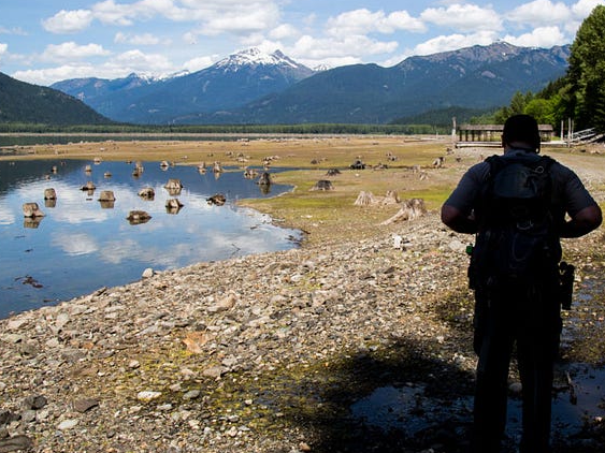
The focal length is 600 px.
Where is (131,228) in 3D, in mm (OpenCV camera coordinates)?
(-11122, 119, 39524)

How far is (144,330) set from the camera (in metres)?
13.2

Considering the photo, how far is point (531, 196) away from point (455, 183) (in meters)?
47.6

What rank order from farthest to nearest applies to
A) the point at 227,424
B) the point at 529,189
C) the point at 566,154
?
the point at 566,154, the point at 227,424, the point at 529,189

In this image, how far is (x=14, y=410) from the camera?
376 inches

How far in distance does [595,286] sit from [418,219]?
16642 millimetres

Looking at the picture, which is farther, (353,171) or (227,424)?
(353,171)

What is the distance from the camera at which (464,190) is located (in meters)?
6.21

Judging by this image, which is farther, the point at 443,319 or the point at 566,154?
the point at 566,154

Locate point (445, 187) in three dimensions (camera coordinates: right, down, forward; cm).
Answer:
(1179, -323, 4891)

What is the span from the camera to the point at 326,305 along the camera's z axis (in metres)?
13.7

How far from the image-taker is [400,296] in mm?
14235

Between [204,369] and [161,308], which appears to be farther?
[161,308]

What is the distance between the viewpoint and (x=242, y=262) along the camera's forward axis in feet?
72.1

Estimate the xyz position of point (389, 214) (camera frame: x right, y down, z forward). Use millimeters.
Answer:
(5325, -752, 36346)

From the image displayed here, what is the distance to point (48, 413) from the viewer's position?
9.25 m

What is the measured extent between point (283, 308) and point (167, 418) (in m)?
5.22

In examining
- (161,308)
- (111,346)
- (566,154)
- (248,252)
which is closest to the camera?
(111,346)

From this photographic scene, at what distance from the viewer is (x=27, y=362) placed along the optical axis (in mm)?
11883

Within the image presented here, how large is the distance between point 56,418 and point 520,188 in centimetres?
748

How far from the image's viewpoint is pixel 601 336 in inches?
441

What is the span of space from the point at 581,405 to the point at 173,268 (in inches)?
806

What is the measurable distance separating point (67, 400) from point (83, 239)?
27740 mm
